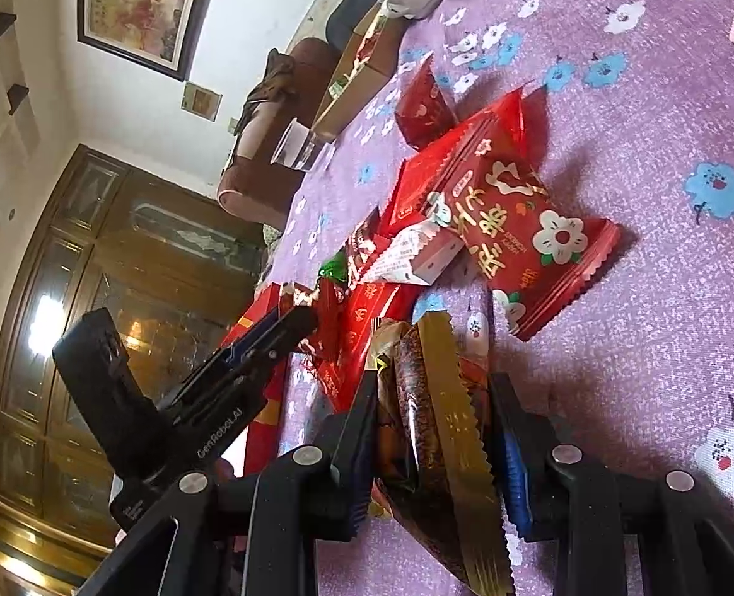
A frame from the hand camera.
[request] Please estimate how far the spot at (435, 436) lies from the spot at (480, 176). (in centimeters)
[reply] Approximately 8.7 centimeters
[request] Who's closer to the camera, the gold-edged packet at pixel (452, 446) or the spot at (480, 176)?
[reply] The gold-edged packet at pixel (452, 446)
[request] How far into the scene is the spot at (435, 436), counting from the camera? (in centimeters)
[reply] Approximately 9.0 centimeters
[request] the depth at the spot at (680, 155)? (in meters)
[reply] Approximately 0.086 meters
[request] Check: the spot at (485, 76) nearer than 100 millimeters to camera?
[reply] No
